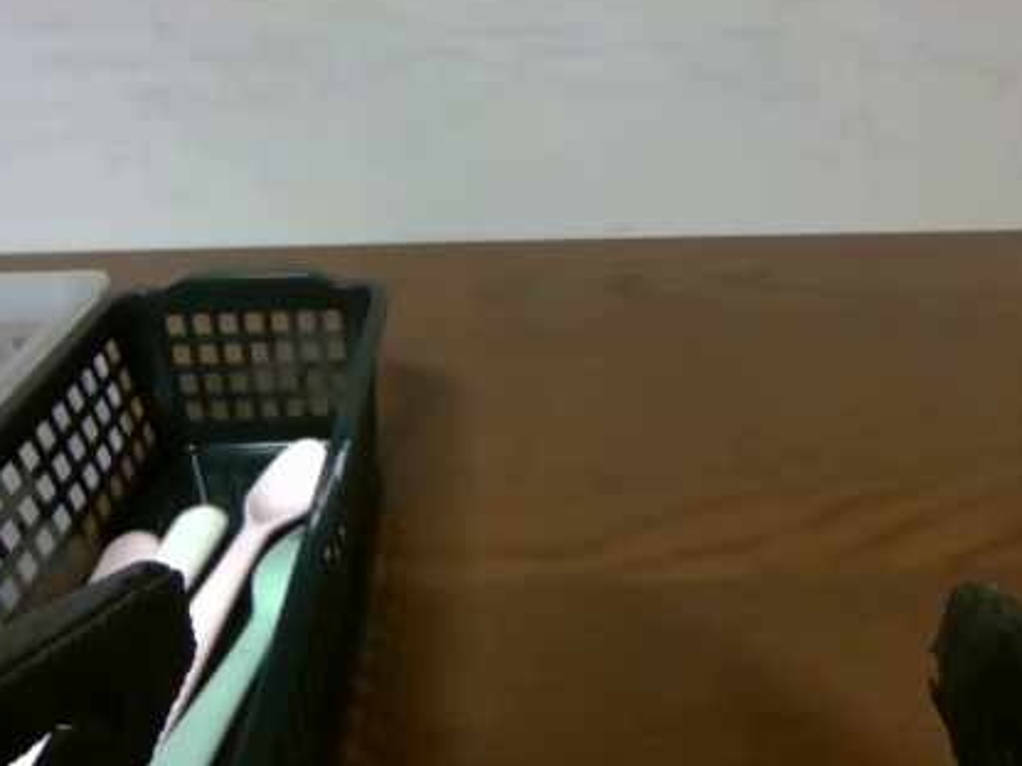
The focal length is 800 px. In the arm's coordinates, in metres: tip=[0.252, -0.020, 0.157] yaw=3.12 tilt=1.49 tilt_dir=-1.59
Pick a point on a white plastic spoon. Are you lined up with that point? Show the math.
White plastic spoon: at (281, 491)
Spot straight below the gripper: below the picture
Offset right in the picture ≈ -0.125 m
Offset up in the picture ≈ 0.196 m
Picture right, in the arm's axes = (cos(yaw), sin(yaw)) = (cos(3.12), sin(3.12)) = (-1.000, 0.022)
Picture up, in the arm's axes = (-sin(yaw), cos(yaw)) = (-0.022, -1.000)
Move = offset right × picture right + offset up × picture up = -0.125 × (-1.000, 0.022) + 0.196 × (-0.022, -1.000) = (0.121, -0.199) m
Target = tip + move = (0.252, -0.020) + (0.121, -0.199) = (0.373, -0.219) m
Length of the move = √(0.121² + (-0.199)²) = 0.233 m
Lined up (within 0.02 m)? 0.233 ≥ 0.02, so no
